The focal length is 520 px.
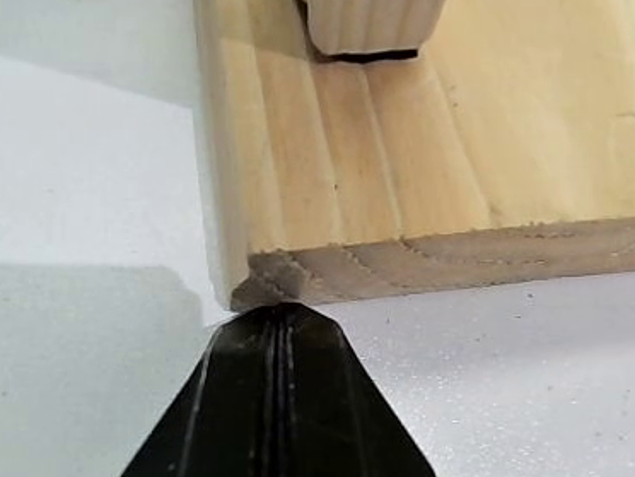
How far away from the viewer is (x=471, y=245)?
9.3 centimetres

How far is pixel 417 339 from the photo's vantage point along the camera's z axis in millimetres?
103

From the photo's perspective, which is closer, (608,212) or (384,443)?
(384,443)

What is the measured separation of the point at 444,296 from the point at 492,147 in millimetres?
30

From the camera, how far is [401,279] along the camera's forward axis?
9.9cm

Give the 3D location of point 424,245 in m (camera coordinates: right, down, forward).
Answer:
(0.018, 0.001, 0.089)

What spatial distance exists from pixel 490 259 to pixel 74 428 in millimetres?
79

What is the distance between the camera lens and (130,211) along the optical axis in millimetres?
96

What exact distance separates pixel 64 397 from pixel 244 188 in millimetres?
46

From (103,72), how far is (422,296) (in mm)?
81

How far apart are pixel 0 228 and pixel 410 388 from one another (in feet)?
0.267

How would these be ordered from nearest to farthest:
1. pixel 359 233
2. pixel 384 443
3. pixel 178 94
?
pixel 384 443 < pixel 359 233 < pixel 178 94

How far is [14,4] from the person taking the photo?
0.113 meters

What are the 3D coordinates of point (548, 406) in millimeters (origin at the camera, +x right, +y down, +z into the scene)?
(42, 31, 97)

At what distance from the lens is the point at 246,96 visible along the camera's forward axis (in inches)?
3.60

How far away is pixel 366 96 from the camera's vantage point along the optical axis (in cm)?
9.4

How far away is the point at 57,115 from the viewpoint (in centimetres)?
10.4

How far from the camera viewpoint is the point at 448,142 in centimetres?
9.3

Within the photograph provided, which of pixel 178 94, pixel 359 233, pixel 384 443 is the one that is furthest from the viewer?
pixel 178 94

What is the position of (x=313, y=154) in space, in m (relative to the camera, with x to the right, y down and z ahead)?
(-0.001, -0.014, 0.088)

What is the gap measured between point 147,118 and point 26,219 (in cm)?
3.1
